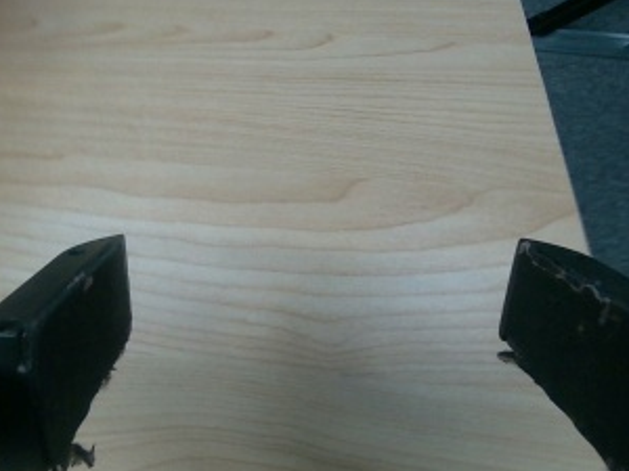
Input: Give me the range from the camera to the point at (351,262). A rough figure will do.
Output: About 0.18 m.
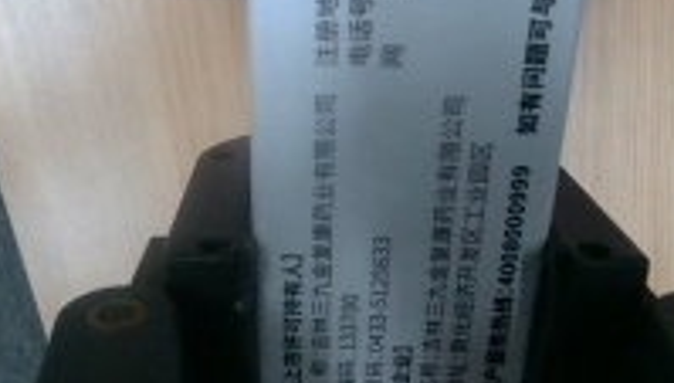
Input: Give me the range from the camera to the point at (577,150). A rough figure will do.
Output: About 0.37 m.
